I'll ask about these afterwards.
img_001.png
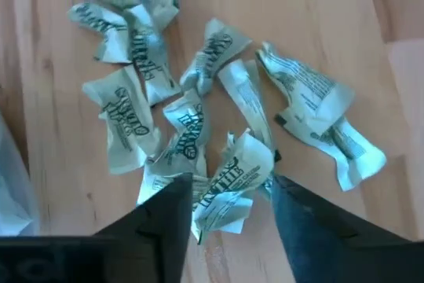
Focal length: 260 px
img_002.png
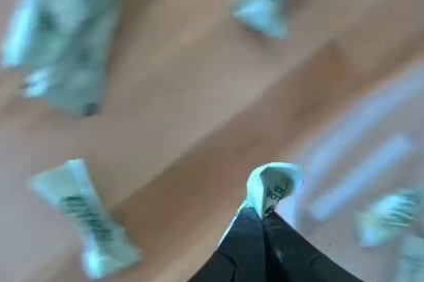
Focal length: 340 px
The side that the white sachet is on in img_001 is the left.
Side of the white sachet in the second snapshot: left.
